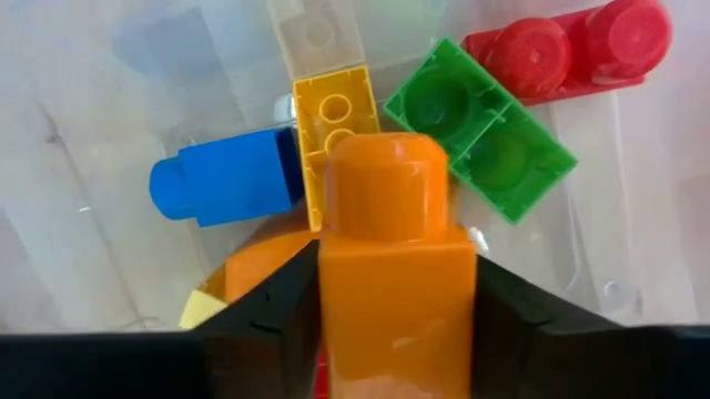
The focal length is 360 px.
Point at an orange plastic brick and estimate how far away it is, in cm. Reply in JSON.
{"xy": [397, 253], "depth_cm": 7.2}
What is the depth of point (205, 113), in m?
0.167
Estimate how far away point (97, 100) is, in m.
0.168
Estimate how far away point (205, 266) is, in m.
0.182
